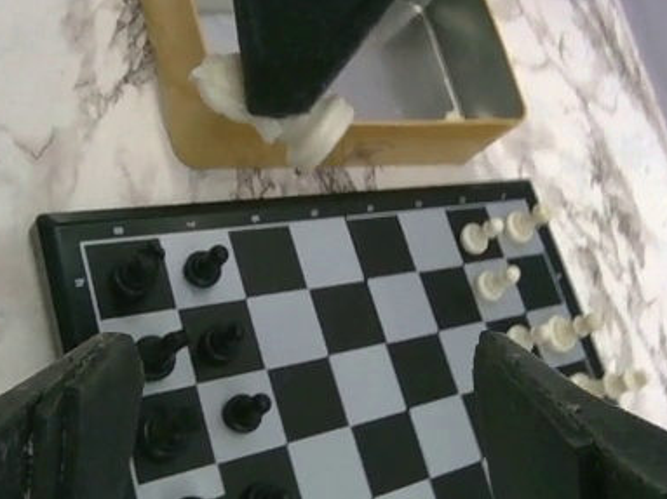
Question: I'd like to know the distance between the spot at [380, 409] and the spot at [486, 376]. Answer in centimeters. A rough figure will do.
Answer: 21 cm

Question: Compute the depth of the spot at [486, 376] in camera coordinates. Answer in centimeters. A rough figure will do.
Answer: 13 cm

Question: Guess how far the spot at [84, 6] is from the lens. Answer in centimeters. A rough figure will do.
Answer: 36 cm

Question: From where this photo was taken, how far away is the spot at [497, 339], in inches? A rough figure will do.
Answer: 5 in

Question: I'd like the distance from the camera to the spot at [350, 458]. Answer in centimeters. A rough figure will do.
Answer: 32 cm

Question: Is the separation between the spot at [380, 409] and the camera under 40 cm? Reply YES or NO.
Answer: YES

